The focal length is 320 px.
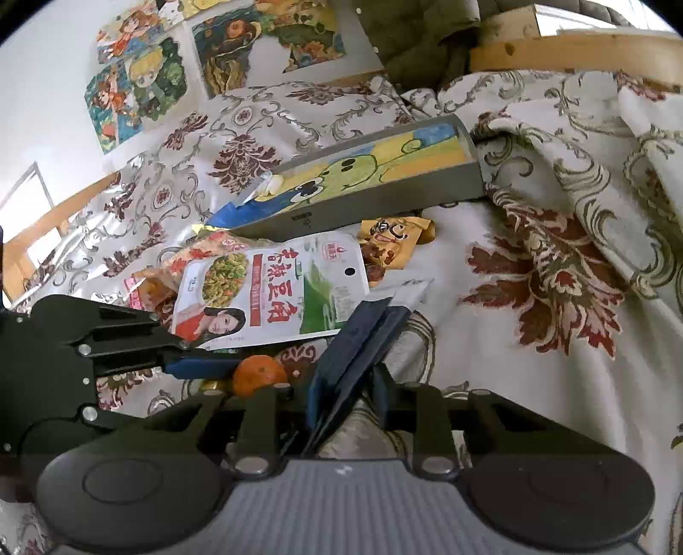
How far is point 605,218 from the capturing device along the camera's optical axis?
150mm

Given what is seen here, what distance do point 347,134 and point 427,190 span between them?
1.247ft

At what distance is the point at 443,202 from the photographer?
0.280 m

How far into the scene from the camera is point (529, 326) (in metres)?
0.153

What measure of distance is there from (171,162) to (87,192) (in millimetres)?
391

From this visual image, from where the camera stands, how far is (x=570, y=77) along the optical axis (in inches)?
9.81

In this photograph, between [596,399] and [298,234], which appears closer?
[596,399]

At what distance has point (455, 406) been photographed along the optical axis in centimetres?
8.7

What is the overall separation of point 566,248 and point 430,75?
2.259 ft

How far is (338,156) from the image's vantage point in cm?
51.2

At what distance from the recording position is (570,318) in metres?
0.119

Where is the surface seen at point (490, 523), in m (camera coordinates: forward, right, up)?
(0.037, 0.023, -0.036)

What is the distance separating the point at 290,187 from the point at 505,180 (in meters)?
0.358

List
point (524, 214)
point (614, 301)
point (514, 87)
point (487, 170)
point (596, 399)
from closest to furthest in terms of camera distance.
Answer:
point (596, 399), point (614, 301), point (524, 214), point (487, 170), point (514, 87)

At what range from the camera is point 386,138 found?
481 mm

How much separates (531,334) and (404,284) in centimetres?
8.9

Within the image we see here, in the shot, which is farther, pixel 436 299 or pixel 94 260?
pixel 94 260

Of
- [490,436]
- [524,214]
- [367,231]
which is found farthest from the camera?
[367,231]

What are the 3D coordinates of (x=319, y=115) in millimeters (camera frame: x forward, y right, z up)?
(609, -57, 394)

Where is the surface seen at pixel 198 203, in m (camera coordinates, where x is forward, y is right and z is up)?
(0.563, -0.293, 0.187)

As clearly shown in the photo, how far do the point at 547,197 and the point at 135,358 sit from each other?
12.63 inches

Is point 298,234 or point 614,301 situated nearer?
point 614,301

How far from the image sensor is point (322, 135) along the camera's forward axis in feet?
1.920
